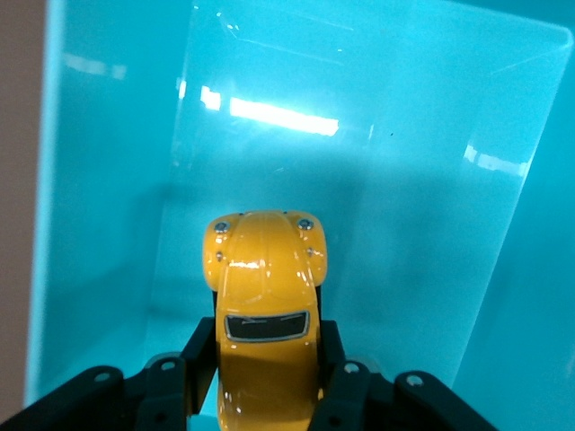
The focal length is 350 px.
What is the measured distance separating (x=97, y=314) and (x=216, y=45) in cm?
16.5

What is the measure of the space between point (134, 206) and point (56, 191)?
2.41 inches

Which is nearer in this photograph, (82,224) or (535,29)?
(82,224)

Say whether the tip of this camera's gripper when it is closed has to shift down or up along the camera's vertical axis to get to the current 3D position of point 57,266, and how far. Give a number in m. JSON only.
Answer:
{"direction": "up", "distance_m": 0.044}

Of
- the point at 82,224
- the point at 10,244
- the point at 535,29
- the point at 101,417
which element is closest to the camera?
the point at 101,417

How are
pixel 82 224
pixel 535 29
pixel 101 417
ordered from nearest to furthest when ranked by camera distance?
1. pixel 101 417
2. pixel 82 224
3. pixel 535 29

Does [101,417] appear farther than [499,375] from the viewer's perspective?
No

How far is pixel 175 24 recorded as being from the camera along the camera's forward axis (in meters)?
0.189

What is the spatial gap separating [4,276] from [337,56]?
0.877 feet

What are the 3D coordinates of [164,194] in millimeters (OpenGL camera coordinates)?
(-81, 16, -225)

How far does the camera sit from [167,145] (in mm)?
214

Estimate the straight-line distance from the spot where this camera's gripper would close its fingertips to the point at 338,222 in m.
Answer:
0.100

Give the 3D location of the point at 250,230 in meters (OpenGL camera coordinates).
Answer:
(-0.016, -0.004, -0.136)

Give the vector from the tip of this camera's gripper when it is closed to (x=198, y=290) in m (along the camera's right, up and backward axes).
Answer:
(-0.054, 0.013, -0.079)

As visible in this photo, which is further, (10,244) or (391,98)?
(10,244)

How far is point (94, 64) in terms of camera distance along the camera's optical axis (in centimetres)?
13.3

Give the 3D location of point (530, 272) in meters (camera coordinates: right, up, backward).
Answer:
(0.143, -0.032, -0.206)

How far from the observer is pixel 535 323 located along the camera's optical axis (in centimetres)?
19.6

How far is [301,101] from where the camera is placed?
8.48 inches

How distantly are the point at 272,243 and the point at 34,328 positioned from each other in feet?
0.324

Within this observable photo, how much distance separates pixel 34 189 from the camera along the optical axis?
22.6 cm

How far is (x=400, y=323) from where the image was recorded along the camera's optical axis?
0.809ft

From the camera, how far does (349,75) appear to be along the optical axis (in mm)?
212

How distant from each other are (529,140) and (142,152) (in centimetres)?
23.1

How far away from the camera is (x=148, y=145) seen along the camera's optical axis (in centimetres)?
18.8

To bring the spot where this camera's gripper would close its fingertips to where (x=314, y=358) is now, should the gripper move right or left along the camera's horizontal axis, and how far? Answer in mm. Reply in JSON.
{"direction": "right", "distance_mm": 19}

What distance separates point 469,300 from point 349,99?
16.0 cm
